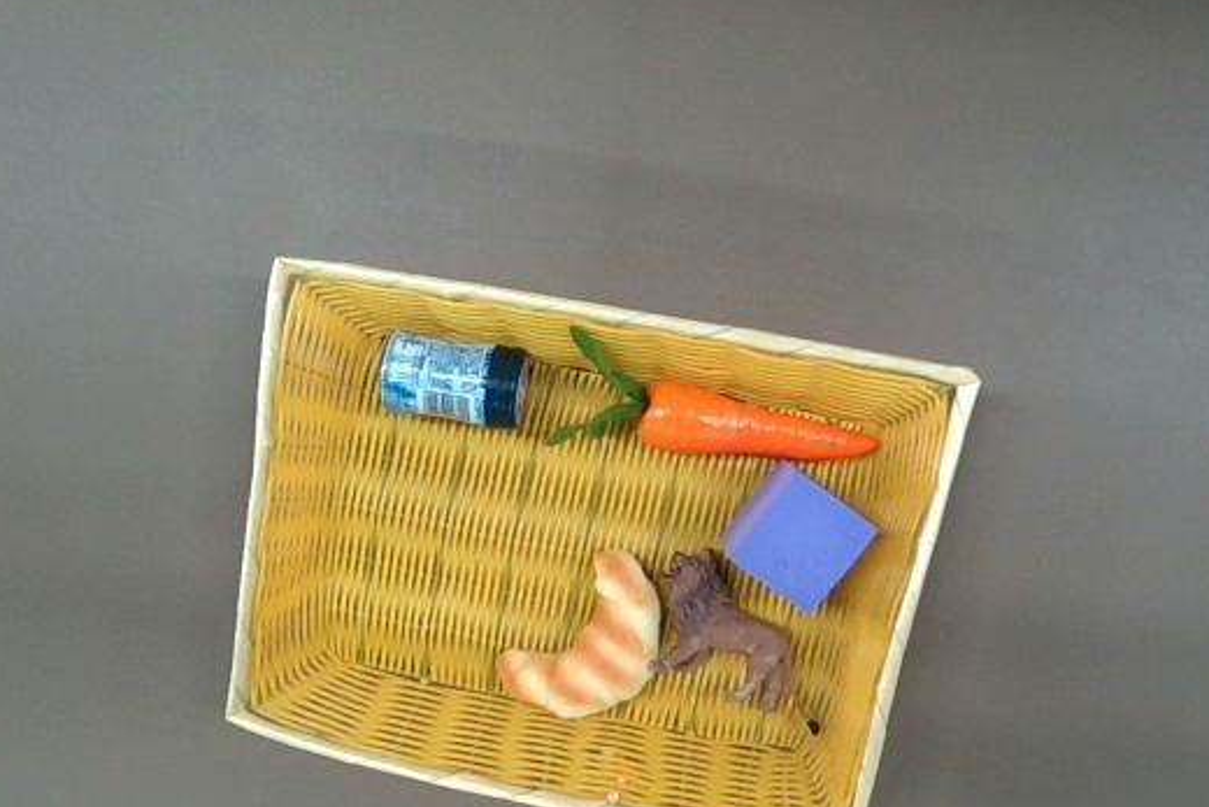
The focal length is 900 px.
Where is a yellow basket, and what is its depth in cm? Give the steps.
Location: (273, 559)
Edges: (255, 504), (913, 615)
Size in pixels = √((913 − 255)² + (615 − 504)²) = 667 px
Real size ≈ 38.2 cm
Depth = focal length × real size / size in pixels = 900 × 38.2 / 667 = 51.5 cm
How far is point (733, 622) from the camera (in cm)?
54.7
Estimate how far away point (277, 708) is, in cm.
55.4
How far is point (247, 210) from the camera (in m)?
0.56
